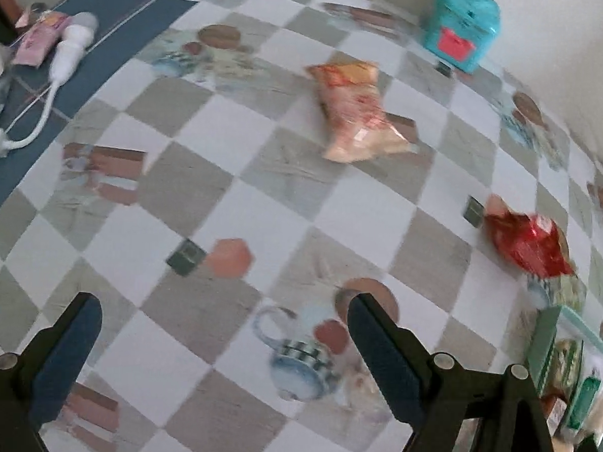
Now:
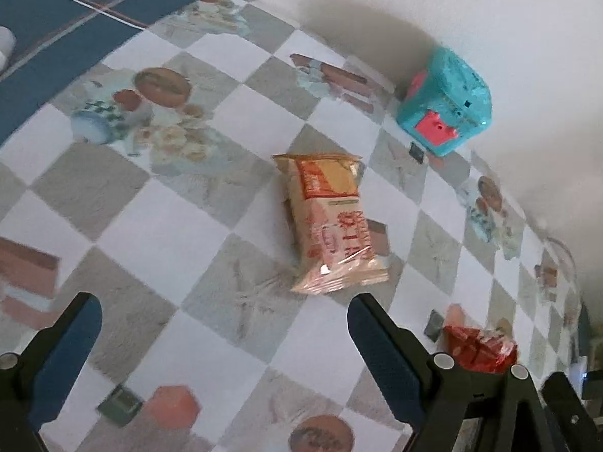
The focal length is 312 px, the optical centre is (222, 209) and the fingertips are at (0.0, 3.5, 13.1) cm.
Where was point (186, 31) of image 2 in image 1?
out of view
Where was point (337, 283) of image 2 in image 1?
[363, 153]
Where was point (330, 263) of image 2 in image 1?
[352, 130]
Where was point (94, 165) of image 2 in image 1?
[171, 91]
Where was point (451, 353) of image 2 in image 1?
[494, 239]
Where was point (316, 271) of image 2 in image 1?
[342, 139]
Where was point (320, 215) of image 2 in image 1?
[340, 97]
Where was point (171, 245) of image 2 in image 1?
[230, 135]
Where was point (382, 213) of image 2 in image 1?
[410, 112]
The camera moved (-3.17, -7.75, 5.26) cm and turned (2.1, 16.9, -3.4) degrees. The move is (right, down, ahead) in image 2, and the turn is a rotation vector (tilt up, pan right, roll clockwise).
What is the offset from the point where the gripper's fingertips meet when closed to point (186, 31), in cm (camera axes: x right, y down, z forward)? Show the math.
Same point in image 1: out of view, so can't triangulate
Estimated depth ≈ 28.2 cm
Right of the camera ≈ -3.8 cm
Down from the camera ≈ -18.4 cm
From the fingertips = (right, down, depth) - fingertips = (-3.8, -18.4, 28.2) - (0.0, 3.5, 13.1) = (-3.8, -21.9, 15.1) cm
Between the fingers? no
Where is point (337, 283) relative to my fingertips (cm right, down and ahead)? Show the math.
Same point in image 1: (363, 153)
Lens distortion: too large to triangulate
Estimated depth ≈ 18.3 cm
Right of the camera ≈ 7.2 cm
Down from the camera ≈ 4.7 cm
From the fingertips = (right, down, depth) - fingertips = (7.2, 4.7, 18.3) - (0.0, 3.5, 13.1) = (7.2, 1.2, 5.2) cm
Between the fingers? no
